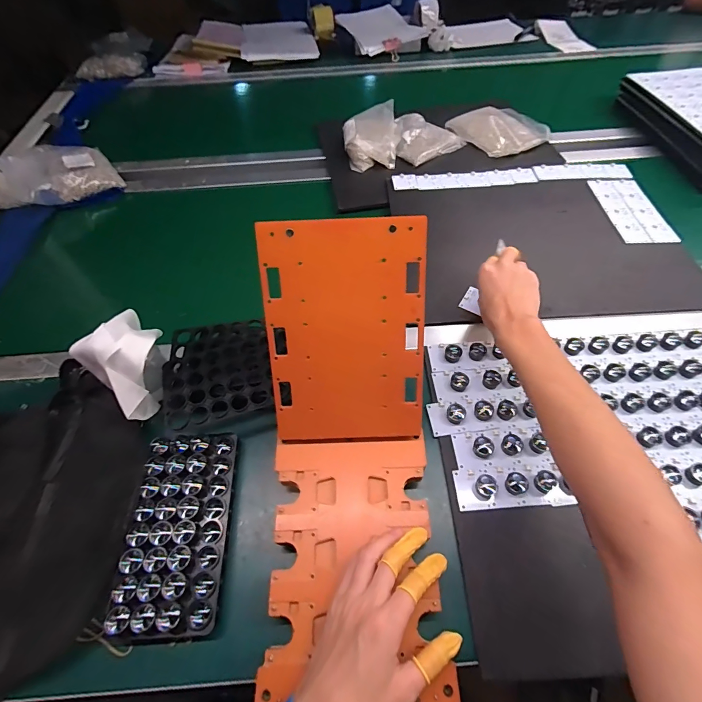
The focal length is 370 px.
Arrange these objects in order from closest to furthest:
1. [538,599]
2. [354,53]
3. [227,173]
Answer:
[538,599] < [227,173] < [354,53]

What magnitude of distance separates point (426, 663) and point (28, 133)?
133.9 cm

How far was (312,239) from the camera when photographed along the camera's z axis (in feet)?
1.133

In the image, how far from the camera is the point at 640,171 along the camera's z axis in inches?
28.85

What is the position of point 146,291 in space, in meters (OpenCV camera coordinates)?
(-0.536, -0.156, 0.959)

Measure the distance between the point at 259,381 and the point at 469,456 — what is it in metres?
0.273

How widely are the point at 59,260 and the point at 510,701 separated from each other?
1.273 m

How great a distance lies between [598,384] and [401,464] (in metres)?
0.290

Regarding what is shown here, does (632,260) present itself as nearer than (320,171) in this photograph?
Yes

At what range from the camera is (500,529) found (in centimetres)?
41.3

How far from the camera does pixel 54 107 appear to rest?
3.189 feet

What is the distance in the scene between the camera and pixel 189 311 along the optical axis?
104.3 cm

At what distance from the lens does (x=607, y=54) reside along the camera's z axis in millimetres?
1026

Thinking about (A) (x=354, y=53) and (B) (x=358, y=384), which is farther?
(A) (x=354, y=53)

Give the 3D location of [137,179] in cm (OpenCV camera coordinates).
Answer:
(-45.8, -36.8, 78.5)

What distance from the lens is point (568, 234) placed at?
2.149ft

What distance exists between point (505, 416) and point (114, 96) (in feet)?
4.224

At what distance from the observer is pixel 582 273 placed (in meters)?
0.615

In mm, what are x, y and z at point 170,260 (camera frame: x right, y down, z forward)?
(-471, -234, 952)

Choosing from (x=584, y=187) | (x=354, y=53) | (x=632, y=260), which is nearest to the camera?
(x=632, y=260)

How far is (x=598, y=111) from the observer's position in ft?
3.672

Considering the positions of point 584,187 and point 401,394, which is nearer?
point 401,394

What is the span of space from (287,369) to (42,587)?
0.326 metres
